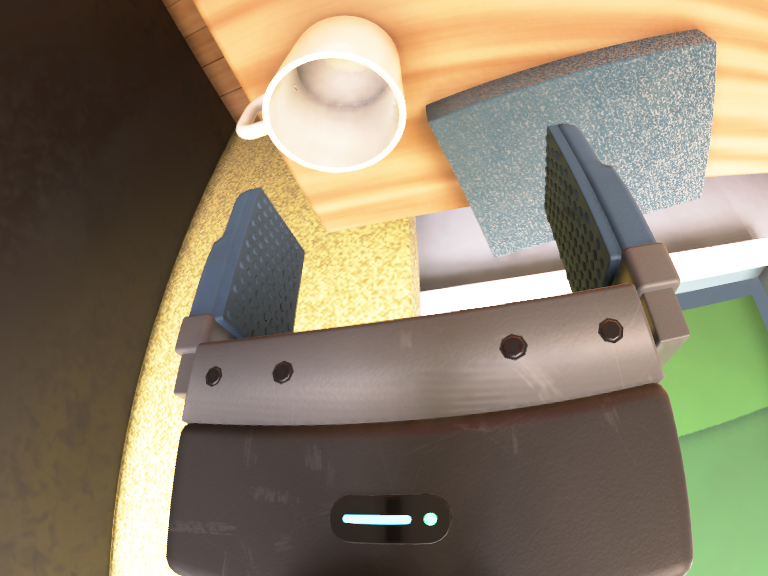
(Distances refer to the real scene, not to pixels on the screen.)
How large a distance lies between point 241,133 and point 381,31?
0.125 metres

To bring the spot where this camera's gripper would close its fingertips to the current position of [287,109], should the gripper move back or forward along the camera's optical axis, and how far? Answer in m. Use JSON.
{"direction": "forward", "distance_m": 0.121}

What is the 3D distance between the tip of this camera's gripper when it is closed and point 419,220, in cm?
81.5

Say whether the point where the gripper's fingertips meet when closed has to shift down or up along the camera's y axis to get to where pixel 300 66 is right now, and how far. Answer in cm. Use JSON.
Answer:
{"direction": "up", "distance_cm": 14.4}

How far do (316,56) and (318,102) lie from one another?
0.364ft

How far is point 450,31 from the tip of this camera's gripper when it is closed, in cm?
20.6

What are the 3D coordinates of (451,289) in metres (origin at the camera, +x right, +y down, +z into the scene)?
(0.126, 0.003, 0.707)

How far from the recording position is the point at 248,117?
9.88 inches

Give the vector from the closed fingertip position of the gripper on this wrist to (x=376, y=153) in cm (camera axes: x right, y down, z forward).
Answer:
(-1.4, -5.9, 11.9)

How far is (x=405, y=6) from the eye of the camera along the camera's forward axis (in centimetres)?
22.8

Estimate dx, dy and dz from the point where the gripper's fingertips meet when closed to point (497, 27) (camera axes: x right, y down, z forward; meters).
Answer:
(0.079, -0.168, 0.110)

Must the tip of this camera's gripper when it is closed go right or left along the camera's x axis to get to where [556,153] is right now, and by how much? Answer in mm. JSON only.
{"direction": "right", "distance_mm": 41}

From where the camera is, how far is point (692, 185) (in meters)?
0.312

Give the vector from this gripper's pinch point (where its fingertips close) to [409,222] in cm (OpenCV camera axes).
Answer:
(3.5, -7.9, 51.4)

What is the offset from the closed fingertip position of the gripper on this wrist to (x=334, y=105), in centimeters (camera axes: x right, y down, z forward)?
(-5.0, -12.2, 16.9)

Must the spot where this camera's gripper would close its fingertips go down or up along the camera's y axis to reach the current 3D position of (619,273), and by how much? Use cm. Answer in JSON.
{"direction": "down", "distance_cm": 2.9}

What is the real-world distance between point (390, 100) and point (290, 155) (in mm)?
87

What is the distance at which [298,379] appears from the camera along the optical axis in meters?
0.070

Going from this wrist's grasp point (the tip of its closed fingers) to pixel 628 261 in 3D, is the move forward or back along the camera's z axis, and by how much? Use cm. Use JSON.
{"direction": "back", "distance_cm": 5.8}

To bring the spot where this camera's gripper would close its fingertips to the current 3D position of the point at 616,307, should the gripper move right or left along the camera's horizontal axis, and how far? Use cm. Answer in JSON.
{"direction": "right", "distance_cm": 3.3}
